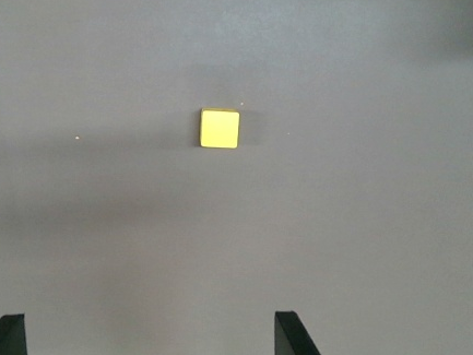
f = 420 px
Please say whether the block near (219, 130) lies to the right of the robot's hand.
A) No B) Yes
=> B)
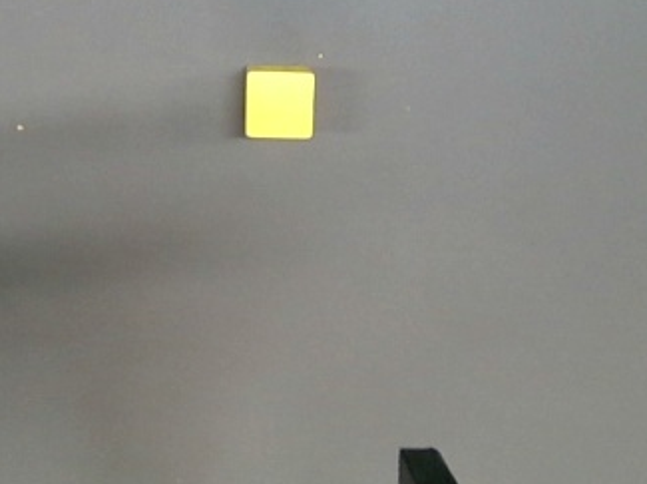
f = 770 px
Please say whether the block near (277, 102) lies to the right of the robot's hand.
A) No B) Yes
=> B)
